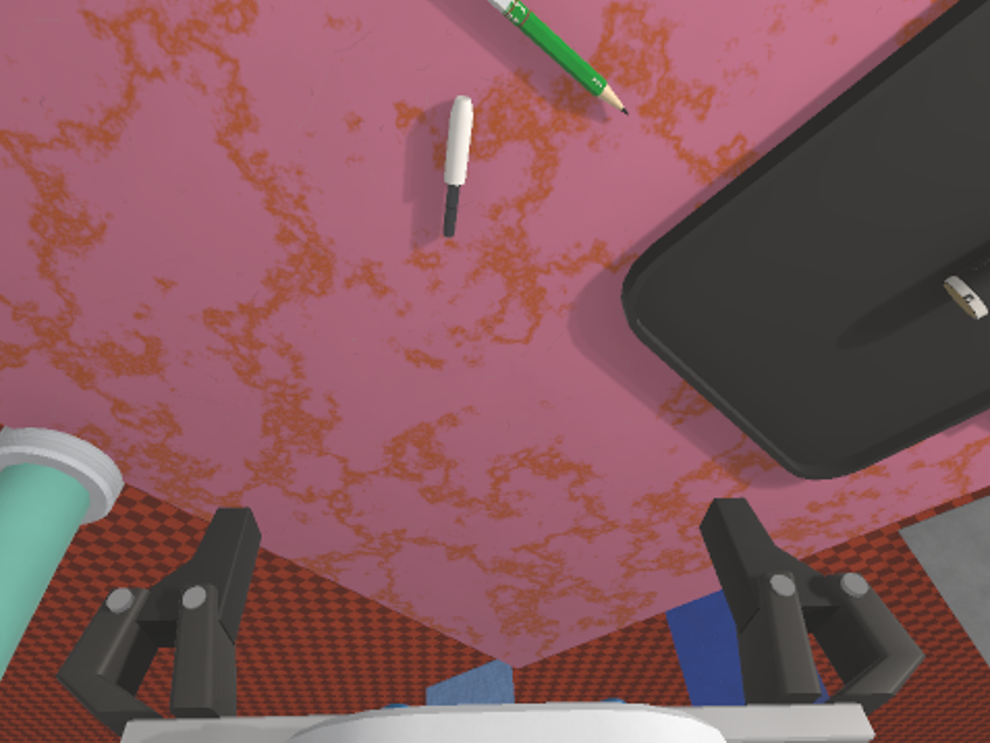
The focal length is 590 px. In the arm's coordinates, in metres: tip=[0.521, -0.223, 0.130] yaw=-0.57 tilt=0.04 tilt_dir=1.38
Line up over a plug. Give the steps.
Plug: at (457, 158)
Where the gripper would land: (464, 180)
Gap right in the image ≈ -0.003 m
Gap up in the image ≈ 0.016 m
Image right, in the arm's axes = (cos(yaw), sin(yaw)) = (cos(-0.57), sin(-0.57)) = (0.842, -0.540)
Image up, in the arm's axes = (-sin(yaw), cos(yaw)) = (0.540, 0.842)
Move = gap right × image right + gap up × image up = -0.003 × (0.842, -0.540) + 0.016 × (0.540, 0.842) = (0.006, 0.015) m
Goal = tip + move = (0.521, -0.223) + (0.006, 0.015) = (0.527, -0.208) m
Distance to move = √(0.006² + 0.015²) = 0.016 m
Lined up before moving (within 0.02 m)? 0.016 < 0.02, so yes
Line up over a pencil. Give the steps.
Pencil: at (555, 48)
Where the gripper would land: (464, 180)
Gap right in the image ≈ 0.038 m
Gap up in the image ≈ 0.061 m
Image right, in the arm's axes = (cos(yaw), sin(yaw)) = (cos(-0.57), sin(-0.57)) = (0.842, -0.540)
Image up, in the arm's axes = (-sin(yaw), cos(yaw)) = (0.540, 0.842)
Move = gap right × image right + gap up × image up = 0.038 × (0.842, -0.540) + 0.061 × (0.540, 0.842) = (0.065, 0.031) m
Goal = tip + move = (0.521, -0.223) + (0.065, 0.031) = (0.586, -0.192) m
Distance to move = √(0.065² + 0.031²) = 0.072 m
Lined up before moving (within 0.02 m)? 0.072 ≥ 0.02, so no
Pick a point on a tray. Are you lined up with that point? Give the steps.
Tray: at (881, 229)
Where the gripper would land: (464, 180)
Gap right in the image ≈ 0.220 m
Gap up in the image ≈ -0.025 m
Image right, in the arm's axes = (cos(yaw), sin(yaw)) = (cos(-0.57), sin(-0.57)) = (0.842, -0.540)
Image up, in the arm's axes = (-sin(yaw), cos(yaw)) = (0.540, 0.842)
Move = gap right × image right + gap up × image up = 0.220 × (0.842, -0.540) + (-0.025) × (0.540, 0.842) = (0.172, -0.140) m
Goal = tip + move = (0.521, -0.223) + (0.172, -0.140) = (0.693, -0.363) m
Distance to move = √(0.172² + (-0.140)²) = 0.222 m
Lined up (within 0.02 m)? 0.222 ≥ 0.02, so no
